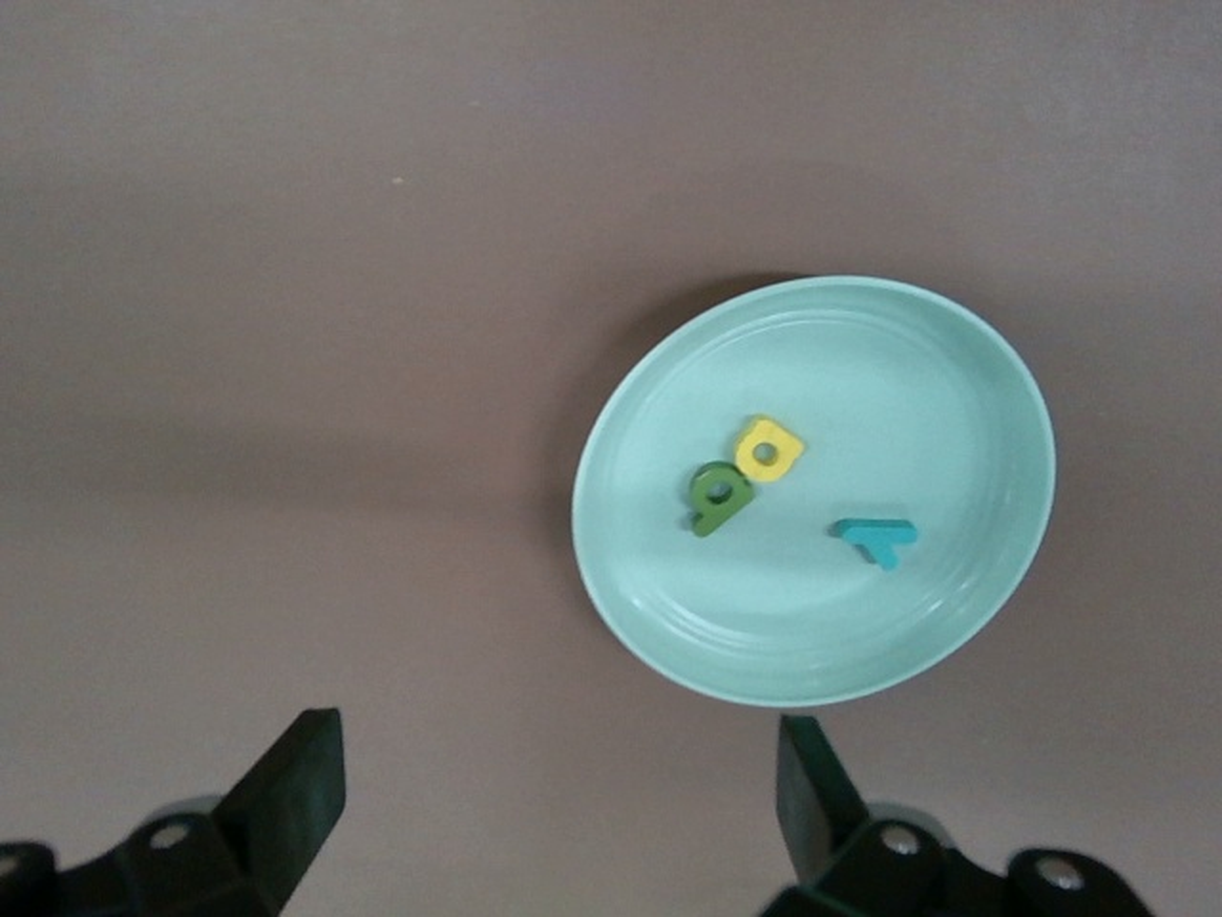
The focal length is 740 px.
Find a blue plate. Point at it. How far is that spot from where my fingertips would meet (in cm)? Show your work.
Where the fingertips would meet: at (567, 730), depth: about 16.4 cm
Blue plate: at (919, 415), depth: about 31.1 cm
Ahead = object depth - fingertip depth = 31.1 - 16.4 = 14.7 cm
Right of the fingertips: about 13.9 cm
Down from the fingertips: about -7.9 cm
Distance = sqrt(ahead^2 + right^2 + down^2) = sqrt(14.7^2 + 13.9^2 + (-7.9)^2) = 21.7 cm
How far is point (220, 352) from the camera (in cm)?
29.8
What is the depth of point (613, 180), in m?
0.276
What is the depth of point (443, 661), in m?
0.363
